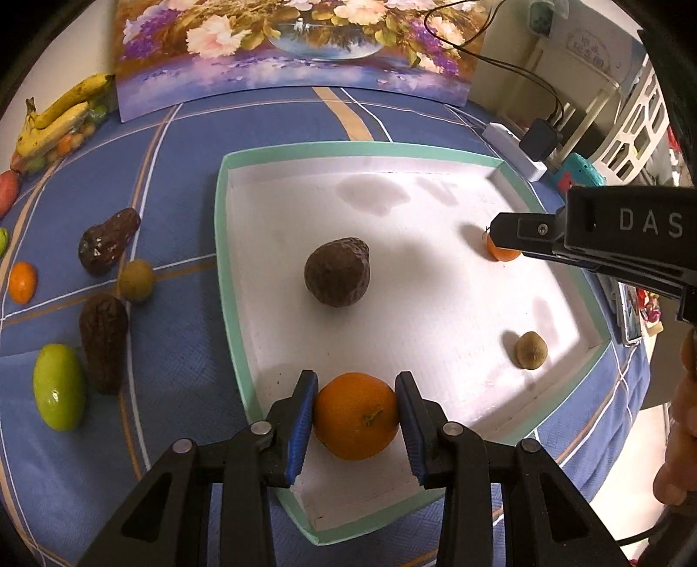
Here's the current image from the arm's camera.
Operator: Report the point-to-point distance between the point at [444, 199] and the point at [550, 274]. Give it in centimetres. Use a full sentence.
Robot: The distance separating the point at [444, 199] and the point at [550, 274] is roughly 13.2cm.
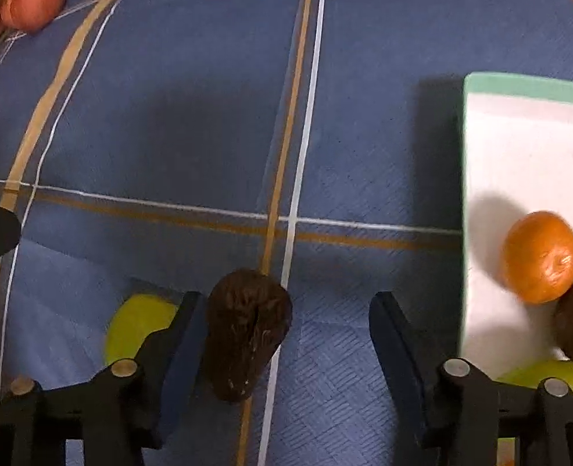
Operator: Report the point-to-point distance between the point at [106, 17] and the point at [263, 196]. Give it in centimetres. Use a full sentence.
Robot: The distance separating the point at [106, 17] and the point at [263, 196] is roughly 26.2cm.
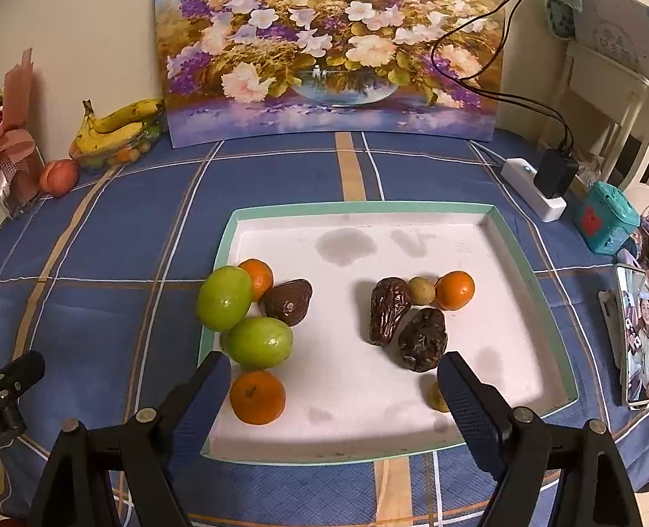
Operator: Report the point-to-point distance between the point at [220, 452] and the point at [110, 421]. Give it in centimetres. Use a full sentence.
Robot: The distance separating the point at [220, 452] and the point at [110, 421] is roughly 11.0cm.
